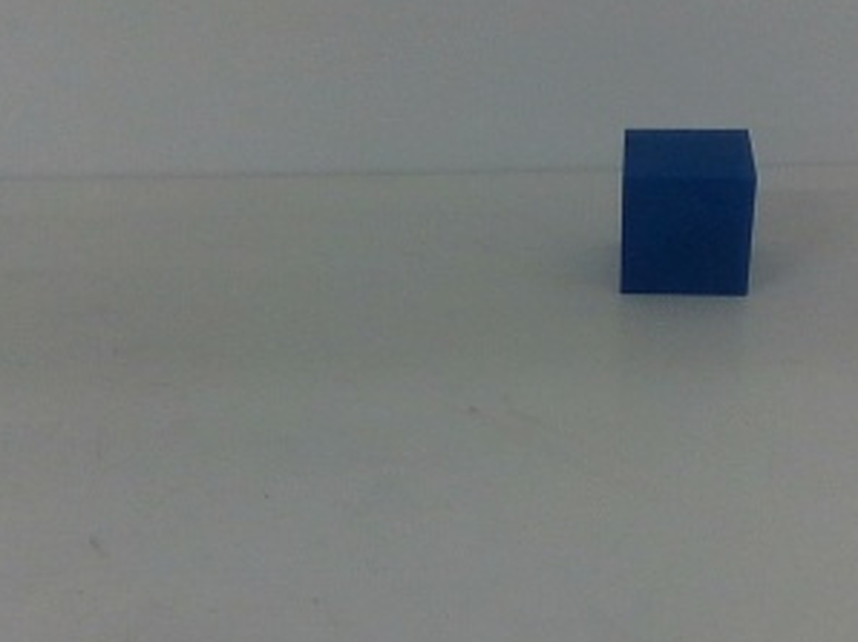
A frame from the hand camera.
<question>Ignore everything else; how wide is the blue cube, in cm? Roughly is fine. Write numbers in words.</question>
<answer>Five centimetres</answer>
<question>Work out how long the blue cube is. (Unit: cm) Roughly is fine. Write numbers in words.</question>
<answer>Seven centimetres</answer>
